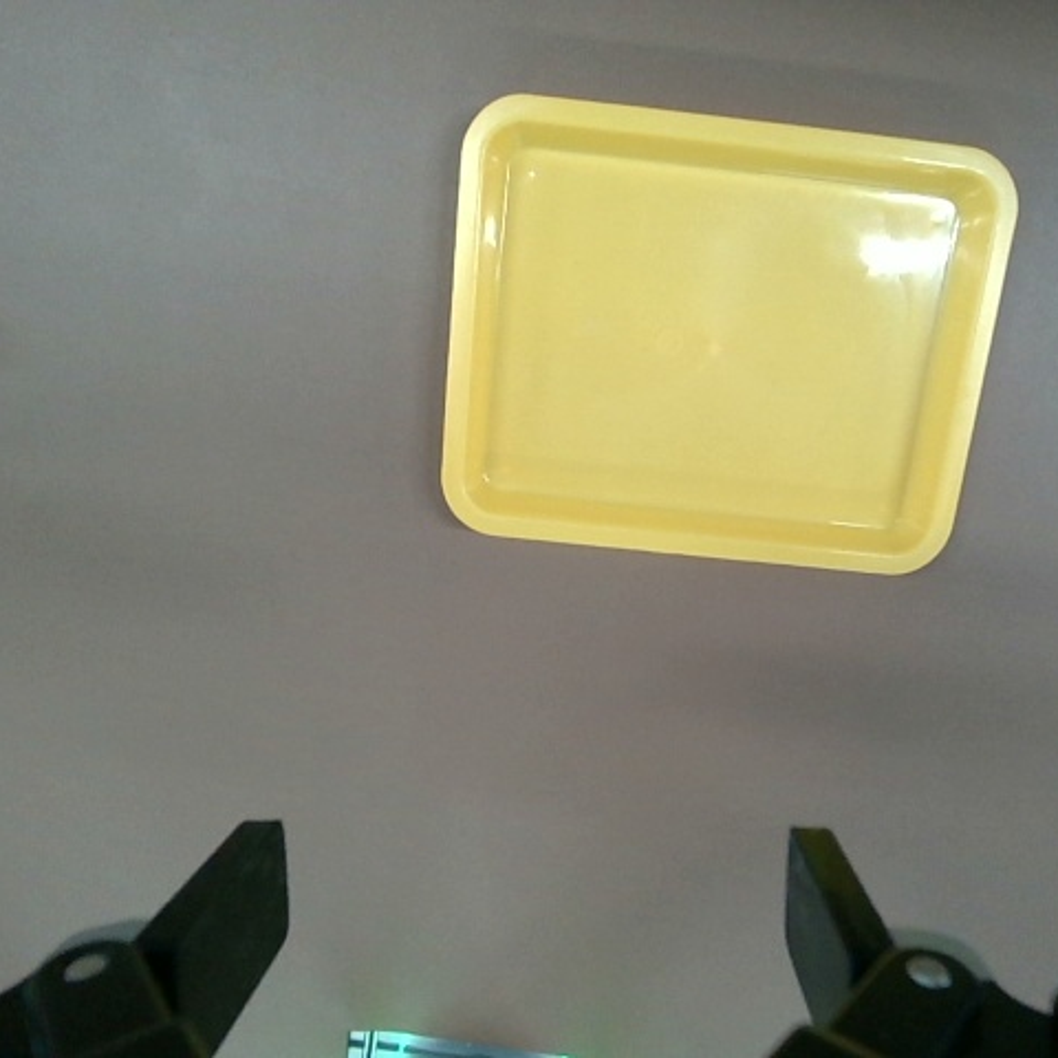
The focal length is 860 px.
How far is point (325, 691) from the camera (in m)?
0.613
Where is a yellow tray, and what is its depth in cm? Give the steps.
Pixel: (724, 320)
Opposite edges: (452, 309), (985, 365)
Apparent size = √((985 − 452)² + (365 − 309)²) = 536 px
Actual size ≈ 33.2 cm
Depth = focal length × actual size / apparent size = 860 × 33.2 / 536 = 53.3 cm
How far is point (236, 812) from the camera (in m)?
0.639
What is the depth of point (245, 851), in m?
0.135
